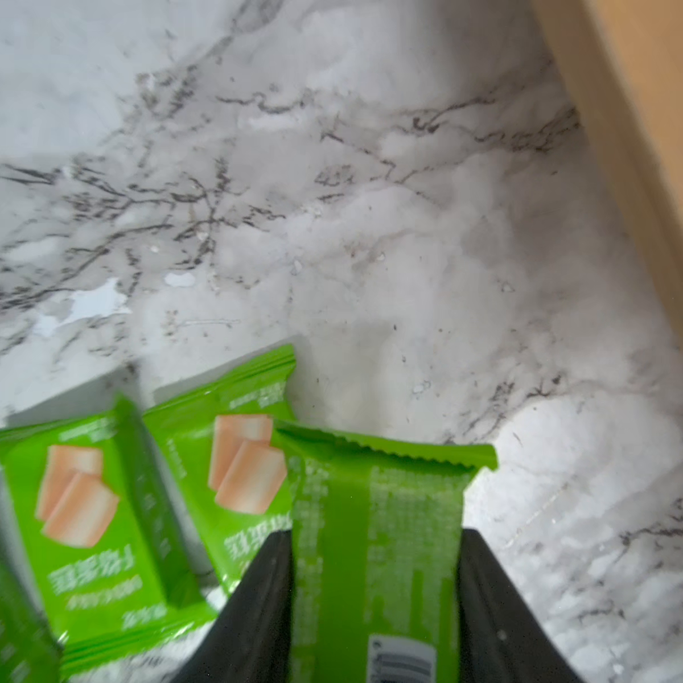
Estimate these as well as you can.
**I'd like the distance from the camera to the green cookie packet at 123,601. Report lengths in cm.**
It's roughly 12.5 centimeters from the lens.

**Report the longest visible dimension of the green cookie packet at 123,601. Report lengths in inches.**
It measures roughly 3.0 inches.

